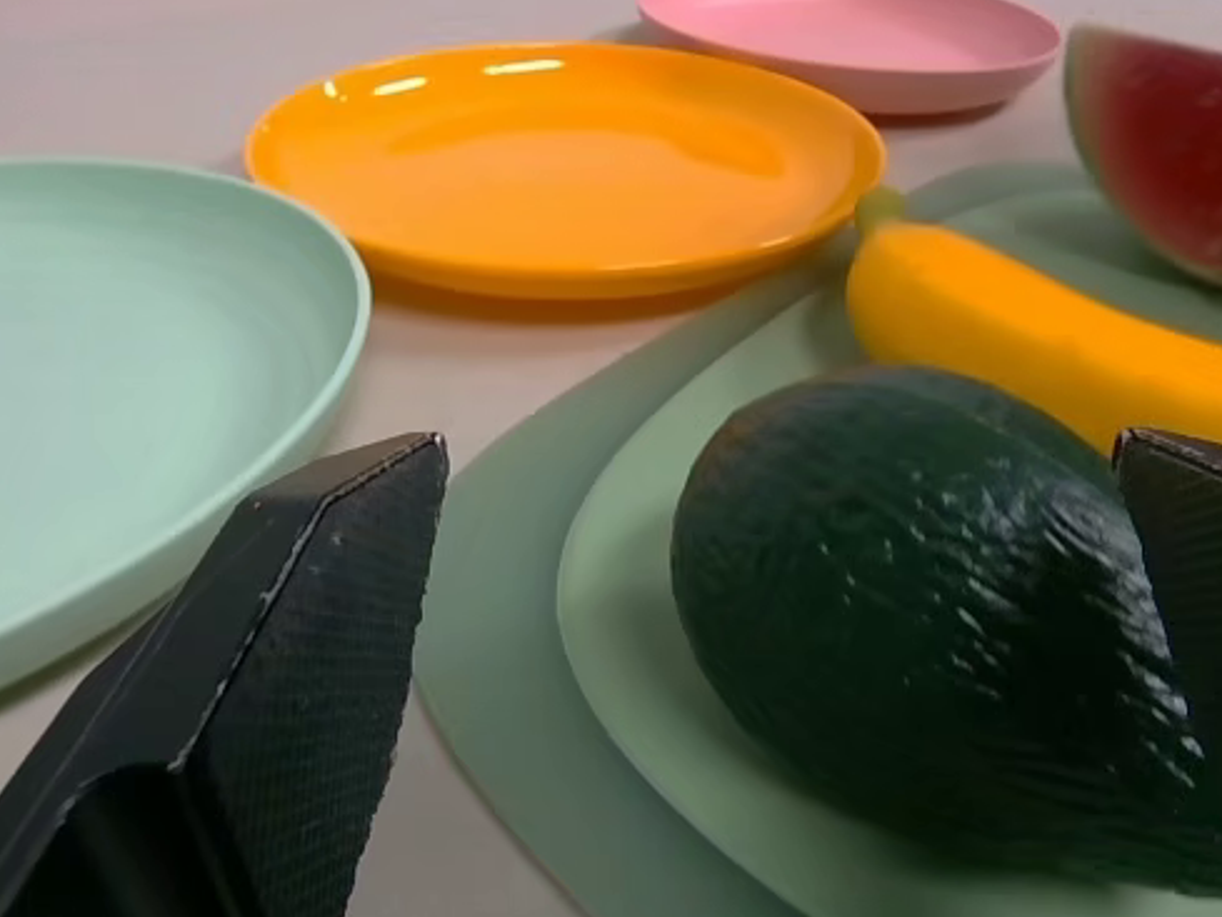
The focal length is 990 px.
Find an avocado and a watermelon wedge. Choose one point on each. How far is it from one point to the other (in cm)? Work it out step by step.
Avocado: pixel (913, 588), depth ≈ 10.0 cm
Watermelon wedge: pixel (1203, 143), depth ≈ 23.3 cm
Difference in the image plane ≈ 12.6 cm
Depth difference = 23.3 - 10.0 = 13.3 cm
Distance = sqrt(difference in the image plane^2 + depth difference^2) = sqrt(12.6^2 + 13.3^2) = 18.3 cm
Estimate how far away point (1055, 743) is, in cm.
9.5
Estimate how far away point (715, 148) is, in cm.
33.4
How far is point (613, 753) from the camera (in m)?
0.126
